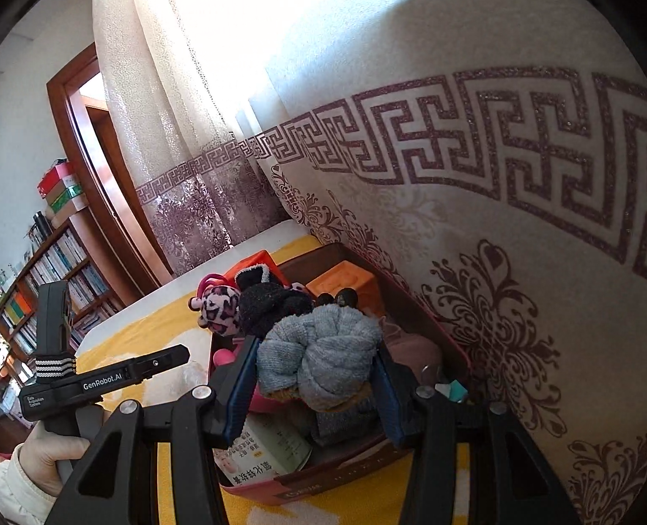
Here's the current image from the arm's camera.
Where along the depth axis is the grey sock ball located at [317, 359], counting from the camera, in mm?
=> approx. 96 mm
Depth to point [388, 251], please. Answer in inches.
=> approx. 7.5 in
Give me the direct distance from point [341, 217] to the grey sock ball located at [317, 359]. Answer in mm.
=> approx. 166 mm
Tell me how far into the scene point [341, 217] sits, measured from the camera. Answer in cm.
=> approx. 24.1 cm
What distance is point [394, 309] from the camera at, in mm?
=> approx. 235 mm
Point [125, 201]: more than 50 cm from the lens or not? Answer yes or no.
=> yes
